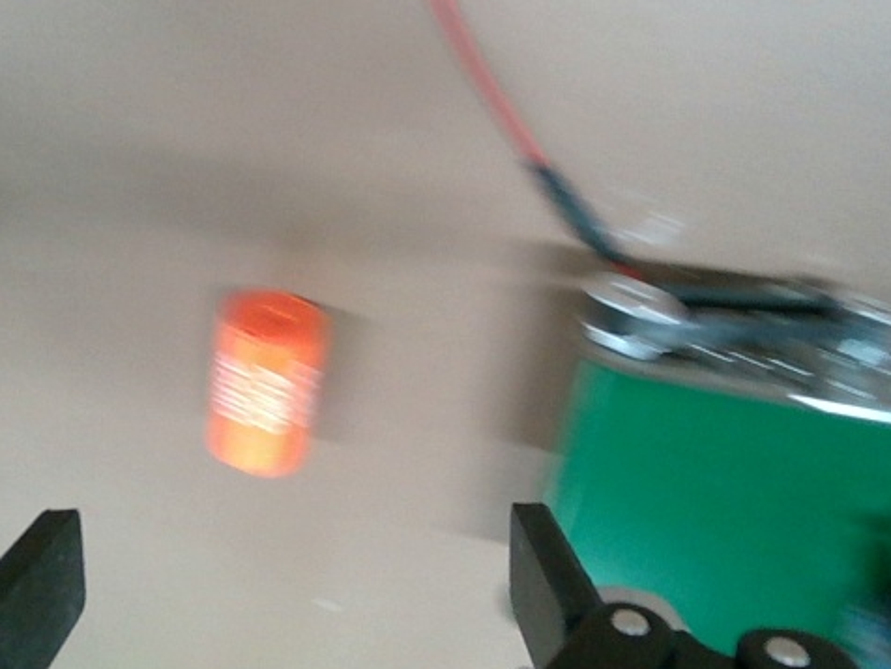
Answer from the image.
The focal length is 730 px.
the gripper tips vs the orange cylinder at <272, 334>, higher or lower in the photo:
Lower
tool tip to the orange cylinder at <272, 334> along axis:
17.4 centimetres
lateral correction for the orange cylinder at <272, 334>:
Left
